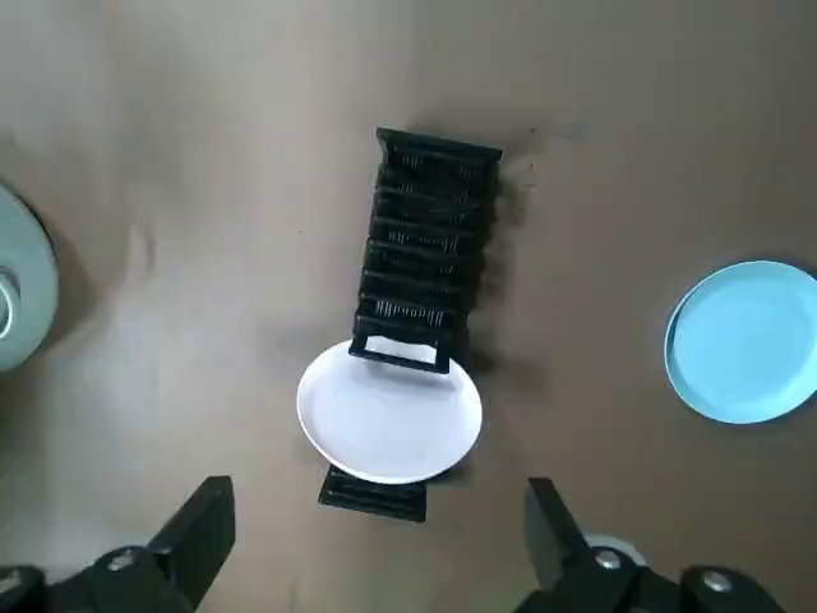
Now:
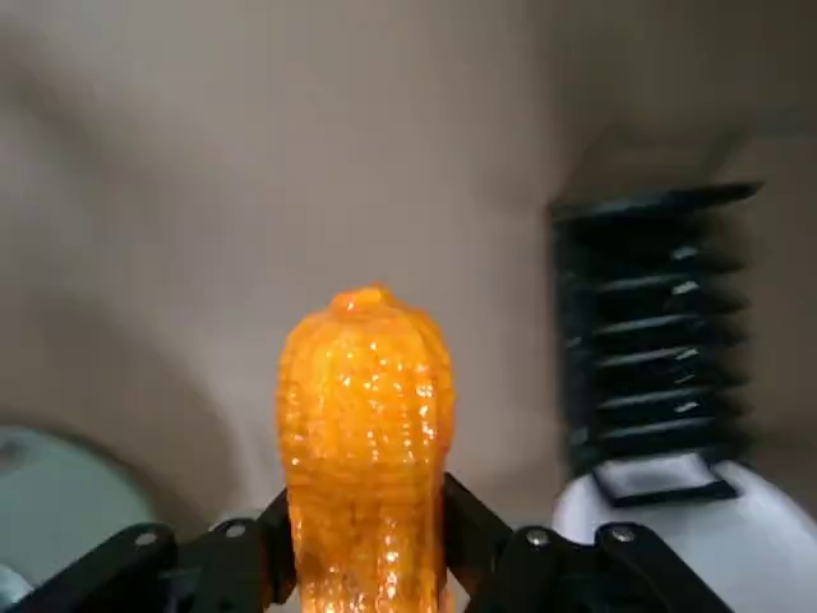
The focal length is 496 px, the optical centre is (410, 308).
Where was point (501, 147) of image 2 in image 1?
[369, 84]
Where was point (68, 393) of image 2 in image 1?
[26, 164]
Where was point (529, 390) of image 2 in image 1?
[345, 268]
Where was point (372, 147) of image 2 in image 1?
[280, 56]
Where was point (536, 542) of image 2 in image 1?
on the gripper
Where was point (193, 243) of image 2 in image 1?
[141, 85]
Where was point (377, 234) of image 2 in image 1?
[267, 119]
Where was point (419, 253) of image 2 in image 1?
[293, 142]
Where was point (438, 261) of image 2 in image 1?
[304, 152]
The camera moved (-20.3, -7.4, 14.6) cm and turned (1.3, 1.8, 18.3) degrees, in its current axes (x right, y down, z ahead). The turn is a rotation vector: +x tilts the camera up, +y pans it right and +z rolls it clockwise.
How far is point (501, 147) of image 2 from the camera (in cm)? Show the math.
Same point in image 1: (369, 84)
Lens distortion: small
With the camera's turn undone = (369, 84) rotated by (-1.3, -1.8, -18.3) degrees = (288, 123)
Disparity in x = 288 - 501 = -213 px
Pixels from centre = 288 - 410 = -122 px
Depth = (focal length · move right - pixels from centre · move ahead) / disparity = (496 · (-20.3) - (-122) · 14.6) / (-213) = (-10068.8 - (-1781.2)) / (-213) = -8287.6 / (-213) = 38.9 cm
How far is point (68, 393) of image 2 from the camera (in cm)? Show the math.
Same point in image 1: (26, 164)
Lens distortion: small
With the camera's turn undone = (26, 164) rotated by (-1.3, -1.8, -18.3) degrees = (-23, 305)
Disparity in x = -23 - 68 = -91 px
Pixels from centre = -23 - 410 = -433 px
Depth = (focal length · move right - pixels from centre · move ahead) / disparity = (496 · (-20.3) - (-433) · 14.6) / (-91) = (-10068.8 - (-6321.8)) / (-91) = -3747 / (-91) = 41.2 cm
